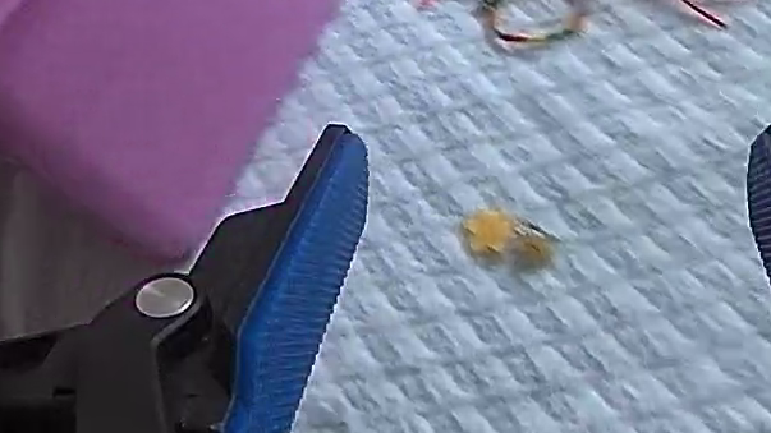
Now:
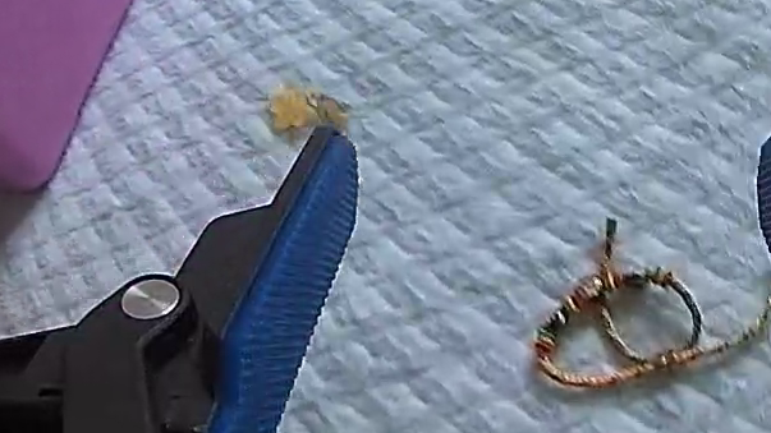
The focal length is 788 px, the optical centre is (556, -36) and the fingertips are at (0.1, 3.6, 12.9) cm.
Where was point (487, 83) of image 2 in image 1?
[711, 237]
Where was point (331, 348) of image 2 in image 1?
out of view
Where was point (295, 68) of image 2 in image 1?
[498, 184]
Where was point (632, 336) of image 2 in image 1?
out of view
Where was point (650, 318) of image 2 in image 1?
out of view
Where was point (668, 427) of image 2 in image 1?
out of view
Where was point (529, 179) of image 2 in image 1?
[746, 347]
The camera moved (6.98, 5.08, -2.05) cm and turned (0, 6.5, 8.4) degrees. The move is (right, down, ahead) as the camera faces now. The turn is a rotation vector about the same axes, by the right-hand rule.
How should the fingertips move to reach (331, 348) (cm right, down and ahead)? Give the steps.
Match in image 1: out of view, so can't triangulate
Estimated depth ≈ 25.6 cm
Right of the camera ≈ -8.3 cm
Down from the camera ≈ 14.1 cm
From the fingertips = (right, down, depth) − fingertips = (-8.3, 14.1, 25.6) − (0.1, 3.6, 12.9) = (-8.4, 10.5, 12.7) cm
Between the fingers? no
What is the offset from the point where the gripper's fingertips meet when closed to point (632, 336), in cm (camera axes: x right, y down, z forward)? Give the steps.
Match in image 1: out of view, so can't triangulate
Estimated depth ≈ 24.4 cm
Right of the camera ≈ 2.6 cm
Down from the camera ≈ 12.6 cm
From the fingertips = (right, down, depth) − fingertips = (2.6, 12.6, 24.4) − (0.1, 3.6, 12.9) = (2.5, 9.0, 11.5) cm
Between the fingers? no
